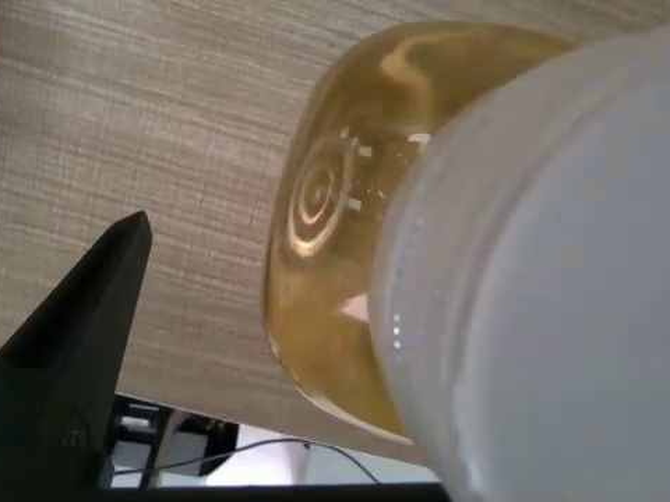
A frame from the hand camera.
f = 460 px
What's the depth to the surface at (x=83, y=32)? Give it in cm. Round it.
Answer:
Looks like 18 centimeters.
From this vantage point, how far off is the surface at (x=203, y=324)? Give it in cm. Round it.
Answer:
It's about 21 centimeters away.
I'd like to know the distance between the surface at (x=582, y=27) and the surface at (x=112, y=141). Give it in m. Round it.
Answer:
Approximately 0.21 meters.
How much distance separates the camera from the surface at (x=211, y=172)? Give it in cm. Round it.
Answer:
Maybe 20 centimeters.
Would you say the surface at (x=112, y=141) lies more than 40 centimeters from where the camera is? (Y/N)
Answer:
N
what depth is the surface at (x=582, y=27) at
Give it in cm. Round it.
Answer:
21 centimeters or so.
